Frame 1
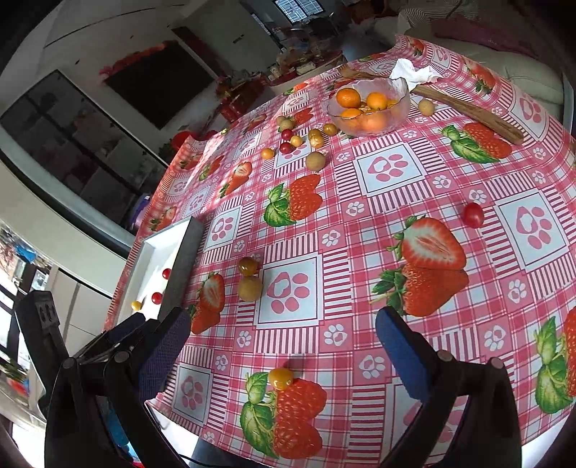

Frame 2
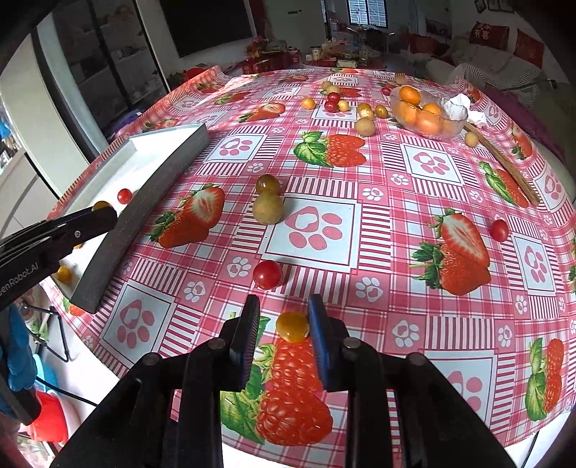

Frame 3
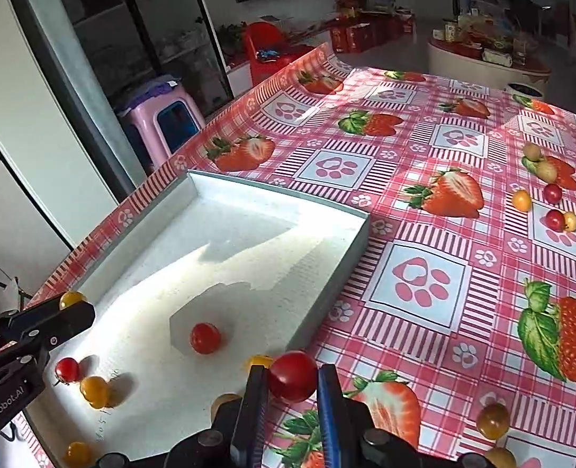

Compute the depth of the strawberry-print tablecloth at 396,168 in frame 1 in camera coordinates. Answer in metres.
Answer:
0.210 m.
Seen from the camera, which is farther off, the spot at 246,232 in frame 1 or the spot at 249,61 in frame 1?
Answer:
The spot at 249,61 in frame 1.
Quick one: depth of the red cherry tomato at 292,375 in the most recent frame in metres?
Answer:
0.110 m.
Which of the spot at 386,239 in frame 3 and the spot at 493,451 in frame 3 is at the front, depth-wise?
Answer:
The spot at 493,451 in frame 3.
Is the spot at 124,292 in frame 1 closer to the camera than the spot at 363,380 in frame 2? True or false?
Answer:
False.
